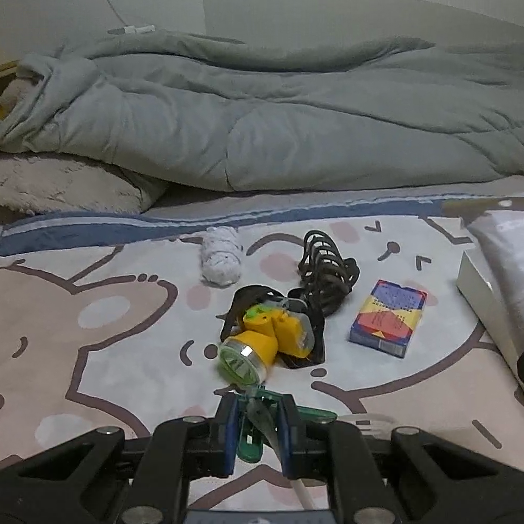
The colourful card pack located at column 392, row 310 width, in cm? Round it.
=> 6 cm
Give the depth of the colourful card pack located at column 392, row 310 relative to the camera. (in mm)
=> 391 mm
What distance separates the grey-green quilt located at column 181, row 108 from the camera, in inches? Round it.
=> 24 in
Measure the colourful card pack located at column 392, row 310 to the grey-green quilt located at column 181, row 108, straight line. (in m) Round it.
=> 0.50 m
